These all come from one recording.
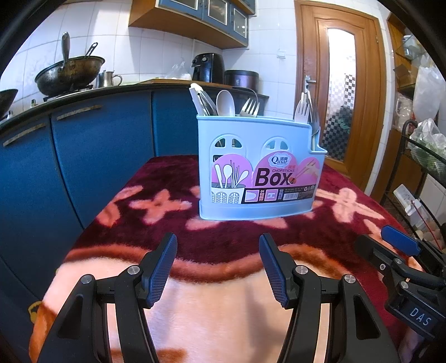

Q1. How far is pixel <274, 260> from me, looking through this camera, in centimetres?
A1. 8.6cm.

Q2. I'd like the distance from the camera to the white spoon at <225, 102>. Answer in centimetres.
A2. 22.0cm.

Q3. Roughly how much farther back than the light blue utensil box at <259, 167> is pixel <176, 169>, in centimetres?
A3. 19.5cm.

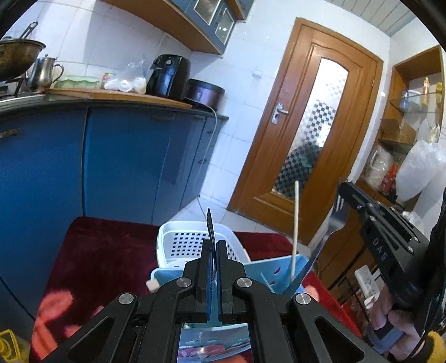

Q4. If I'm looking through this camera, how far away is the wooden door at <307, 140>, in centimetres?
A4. 139.7cm.

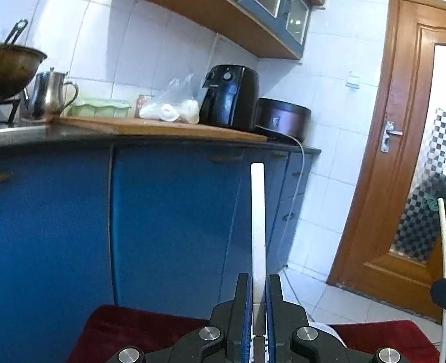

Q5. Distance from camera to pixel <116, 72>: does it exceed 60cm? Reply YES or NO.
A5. YES.

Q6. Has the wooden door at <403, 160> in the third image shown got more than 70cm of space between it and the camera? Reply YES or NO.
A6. YES.

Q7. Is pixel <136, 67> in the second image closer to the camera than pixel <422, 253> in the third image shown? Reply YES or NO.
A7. YES.

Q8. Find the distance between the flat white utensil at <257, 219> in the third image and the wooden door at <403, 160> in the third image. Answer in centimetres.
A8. 142.9cm.

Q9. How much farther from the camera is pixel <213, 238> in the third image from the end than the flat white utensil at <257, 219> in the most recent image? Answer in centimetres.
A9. 7.7cm.

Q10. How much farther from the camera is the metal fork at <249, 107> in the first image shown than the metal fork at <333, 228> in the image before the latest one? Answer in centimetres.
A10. 5.2cm.

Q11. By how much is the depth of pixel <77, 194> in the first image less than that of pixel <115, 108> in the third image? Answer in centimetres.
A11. 44.9cm.

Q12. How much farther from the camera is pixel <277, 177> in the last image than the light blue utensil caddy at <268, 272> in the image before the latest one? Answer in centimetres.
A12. 91.3cm.

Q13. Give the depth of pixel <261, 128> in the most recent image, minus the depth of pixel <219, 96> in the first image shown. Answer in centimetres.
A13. 112.1cm.

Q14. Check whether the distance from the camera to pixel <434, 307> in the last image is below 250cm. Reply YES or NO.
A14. YES.

